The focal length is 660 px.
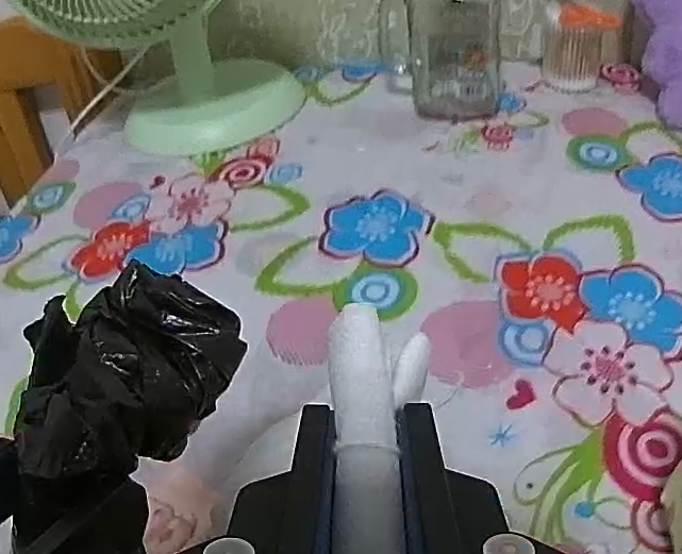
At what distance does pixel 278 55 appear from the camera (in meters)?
0.673

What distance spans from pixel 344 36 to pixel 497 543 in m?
0.635

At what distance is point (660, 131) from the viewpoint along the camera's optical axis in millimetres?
491

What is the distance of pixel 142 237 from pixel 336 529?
39.4 cm

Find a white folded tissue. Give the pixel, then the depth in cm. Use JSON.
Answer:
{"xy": [369, 372], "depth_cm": 11.6}

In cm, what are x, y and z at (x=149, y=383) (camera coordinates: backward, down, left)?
(-14.7, 2.5, 4.5)

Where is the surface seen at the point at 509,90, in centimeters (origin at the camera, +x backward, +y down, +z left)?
(-57.4, -17.1, -15.4)

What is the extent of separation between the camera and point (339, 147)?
1.706 ft

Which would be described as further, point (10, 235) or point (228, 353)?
point (10, 235)

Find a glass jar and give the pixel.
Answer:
(454, 43)

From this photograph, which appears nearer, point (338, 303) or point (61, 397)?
point (61, 397)

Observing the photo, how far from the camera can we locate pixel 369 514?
9.8 cm

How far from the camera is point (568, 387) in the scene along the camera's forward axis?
311 mm

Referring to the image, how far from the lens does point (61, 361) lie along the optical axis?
151mm

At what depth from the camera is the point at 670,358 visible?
0.313 m

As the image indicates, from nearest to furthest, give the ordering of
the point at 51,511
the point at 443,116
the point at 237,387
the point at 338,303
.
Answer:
the point at 51,511, the point at 237,387, the point at 338,303, the point at 443,116

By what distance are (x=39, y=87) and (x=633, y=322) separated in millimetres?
711

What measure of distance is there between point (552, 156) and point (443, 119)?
0.345 feet

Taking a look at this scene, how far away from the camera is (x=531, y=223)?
41.6 centimetres
